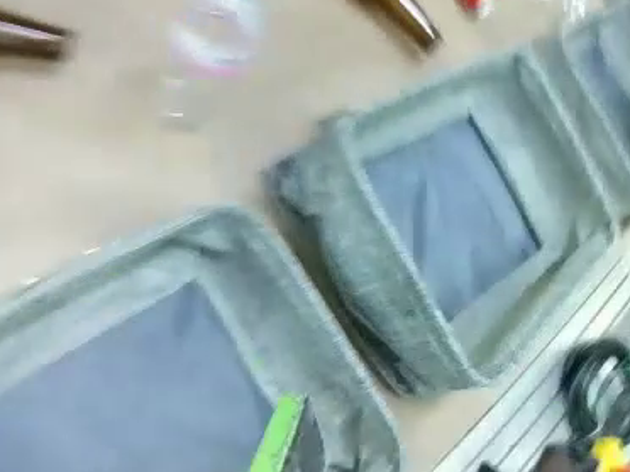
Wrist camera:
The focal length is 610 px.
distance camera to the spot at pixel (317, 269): 49.7 centimeters.
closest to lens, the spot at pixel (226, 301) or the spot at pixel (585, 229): The spot at pixel (226, 301).
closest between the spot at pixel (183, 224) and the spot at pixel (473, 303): The spot at pixel (183, 224).
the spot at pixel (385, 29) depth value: 65.4 centimeters.
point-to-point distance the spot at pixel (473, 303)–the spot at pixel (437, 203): 10.3 centimeters.
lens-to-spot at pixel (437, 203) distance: 58.3 centimeters.
